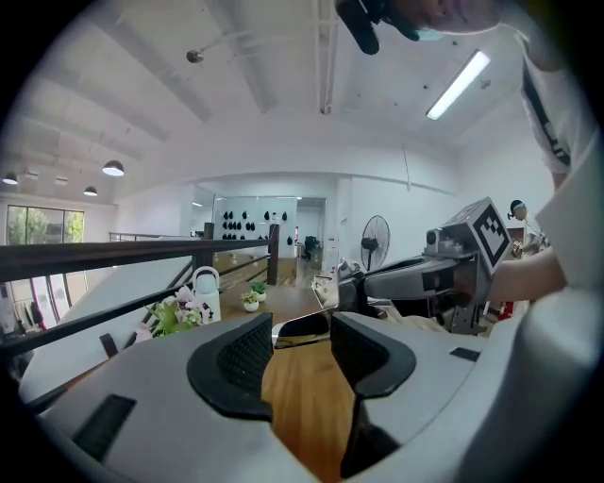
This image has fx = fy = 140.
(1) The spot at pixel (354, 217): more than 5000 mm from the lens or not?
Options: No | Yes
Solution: No
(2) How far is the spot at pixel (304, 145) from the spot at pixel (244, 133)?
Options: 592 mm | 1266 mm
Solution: 1266 mm
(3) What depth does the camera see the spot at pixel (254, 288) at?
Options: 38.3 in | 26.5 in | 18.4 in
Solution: 26.5 in
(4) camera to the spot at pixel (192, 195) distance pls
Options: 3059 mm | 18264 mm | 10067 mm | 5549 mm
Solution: 3059 mm
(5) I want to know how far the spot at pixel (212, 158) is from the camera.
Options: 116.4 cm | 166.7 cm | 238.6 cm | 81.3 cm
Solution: 238.6 cm
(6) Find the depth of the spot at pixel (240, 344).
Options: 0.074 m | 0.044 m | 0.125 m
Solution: 0.074 m
